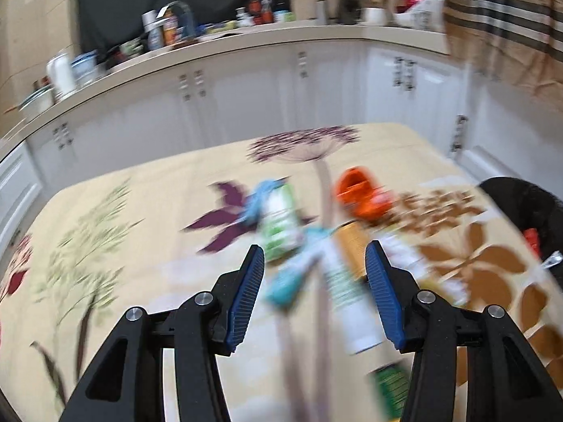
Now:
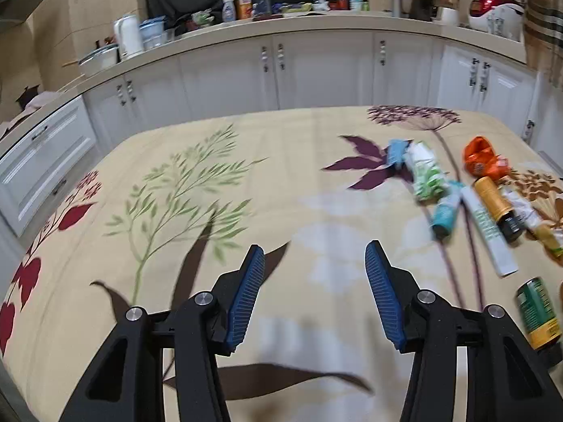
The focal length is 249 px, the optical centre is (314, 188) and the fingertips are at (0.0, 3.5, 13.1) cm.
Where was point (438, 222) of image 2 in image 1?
[272, 292]
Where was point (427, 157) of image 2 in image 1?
[278, 208]
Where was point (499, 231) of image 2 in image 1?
[362, 294]
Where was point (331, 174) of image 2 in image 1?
[188, 235]
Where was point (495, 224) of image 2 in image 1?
[357, 285]
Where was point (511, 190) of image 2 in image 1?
[395, 231]
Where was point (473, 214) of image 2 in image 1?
[327, 276]
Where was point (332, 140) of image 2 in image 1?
[201, 192]
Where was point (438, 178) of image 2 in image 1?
[281, 237]
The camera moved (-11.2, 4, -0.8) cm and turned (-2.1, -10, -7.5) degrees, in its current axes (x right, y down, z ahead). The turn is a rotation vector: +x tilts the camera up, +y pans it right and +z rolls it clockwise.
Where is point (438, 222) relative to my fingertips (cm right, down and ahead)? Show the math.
Match in image 1: (272, 292)
Lens distortion: too large to triangulate
Depth ≈ 18.1 cm
Right of the camera ≈ 10.0 cm
Down from the camera ≈ 2.7 cm
From the fingertips = (right, down, depth) - fingertips = (10.0, 2.7, 18.1) - (0.0, 3.5, 13.1) = (10.0, -0.8, 5.0) cm
Between the fingers? no
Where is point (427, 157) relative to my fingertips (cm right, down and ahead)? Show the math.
Match in image 1: (278, 208)
Lens distortion: too large to triangulate
Depth ≈ 23.6 cm
Right of the camera ≈ 11.7 cm
Down from the camera ≈ -3.2 cm
From the fingertips = (right, down, depth) - fingertips = (11.7, -3.2, 23.6) - (0.0, 3.5, 13.1) = (11.7, -6.7, 10.5) cm
Between the fingers? no
